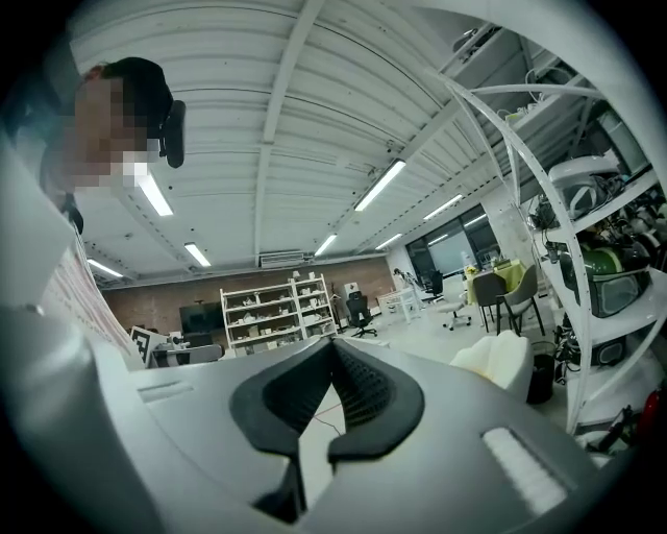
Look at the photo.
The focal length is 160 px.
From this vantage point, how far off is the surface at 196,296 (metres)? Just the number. 3.796
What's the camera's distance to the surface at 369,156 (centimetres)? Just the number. 211.4
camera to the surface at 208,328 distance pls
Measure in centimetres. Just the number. 356.7
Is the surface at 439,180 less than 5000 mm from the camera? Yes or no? Yes
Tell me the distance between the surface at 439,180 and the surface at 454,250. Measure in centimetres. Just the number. 270.8
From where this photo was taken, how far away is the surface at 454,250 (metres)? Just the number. 4.551
